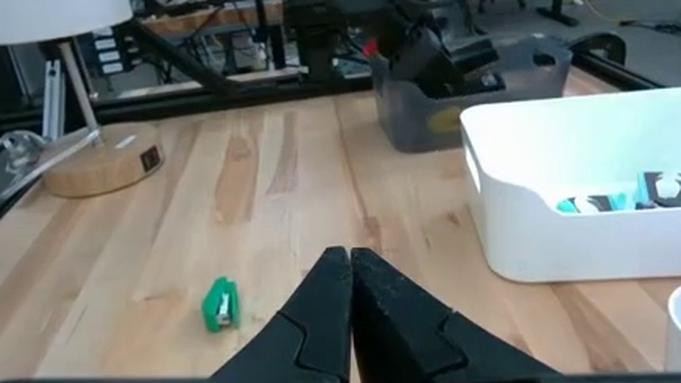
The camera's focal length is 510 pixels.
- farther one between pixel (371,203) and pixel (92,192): Pixel (92,192)
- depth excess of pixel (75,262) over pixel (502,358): 0.364 meters
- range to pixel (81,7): 0.471 meters
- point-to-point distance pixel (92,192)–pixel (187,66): 0.260 meters
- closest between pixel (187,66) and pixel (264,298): Pixel (264,298)
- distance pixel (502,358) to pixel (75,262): 0.444 meters
